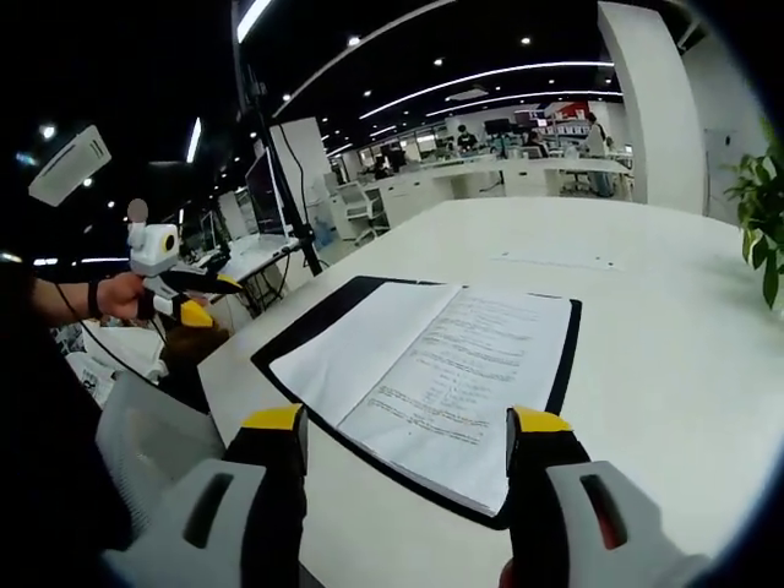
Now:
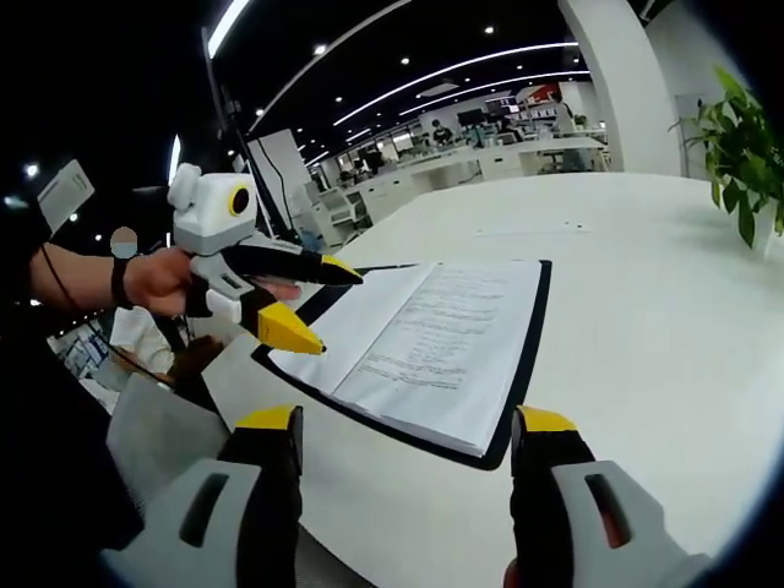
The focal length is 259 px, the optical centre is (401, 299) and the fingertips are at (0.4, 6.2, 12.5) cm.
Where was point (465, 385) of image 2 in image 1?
[485, 441]
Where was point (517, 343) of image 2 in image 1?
[542, 397]
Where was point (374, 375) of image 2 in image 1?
[385, 412]
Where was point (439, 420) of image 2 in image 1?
[454, 478]
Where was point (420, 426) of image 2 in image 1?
[433, 481]
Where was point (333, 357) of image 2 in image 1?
[341, 380]
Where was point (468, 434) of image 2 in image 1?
[482, 496]
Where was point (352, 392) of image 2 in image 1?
[360, 429]
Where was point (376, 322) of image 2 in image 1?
[390, 347]
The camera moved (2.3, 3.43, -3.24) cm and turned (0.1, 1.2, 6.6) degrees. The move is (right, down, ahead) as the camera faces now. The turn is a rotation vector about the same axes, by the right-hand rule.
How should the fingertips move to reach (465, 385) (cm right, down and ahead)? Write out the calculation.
Match in image 1: (485, 441)
Lens distortion: too large to triangulate
Depth by eye ≈ 22.8 cm
Right of the camera ≈ 5.9 cm
Down from the camera ≈ 8.0 cm
Offset = (right, down, depth) − fingertips = (5.9, 8.0, 22.8) − (0.4, 6.2, 12.5) = (5.5, 1.8, 10.3) cm
Is that point where the fingertips would close? no
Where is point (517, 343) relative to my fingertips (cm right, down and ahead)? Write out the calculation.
Match in image 1: (542, 397)
Lens distortion: too large to triangulate
Depth by eye ≈ 24.9 cm
Right of the camera ≈ 12.1 cm
Down from the camera ≈ 4.6 cm
Offset = (right, down, depth) − fingertips = (12.1, 4.6, 24.9) − (0.4, 6.2, 12.5) = (11.7, -1.6, 12.4) cm
Is that point where the fingertips would close? no
